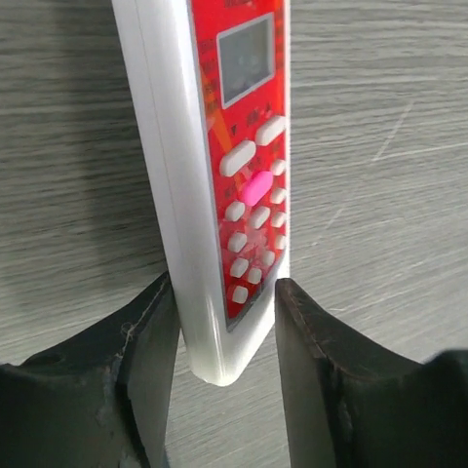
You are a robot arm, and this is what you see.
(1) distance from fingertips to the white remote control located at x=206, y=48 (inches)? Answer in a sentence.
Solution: From the fingertips, the distance to the white remote control located at x=206, y=48 comes to 3.3 in.
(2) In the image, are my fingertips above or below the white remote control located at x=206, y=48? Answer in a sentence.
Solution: In the image, the fingertips are below the white remote control located at x=206, y=48.
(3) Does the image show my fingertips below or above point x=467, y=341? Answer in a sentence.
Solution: The fingertips appear above point x=467, y=341 in the image.
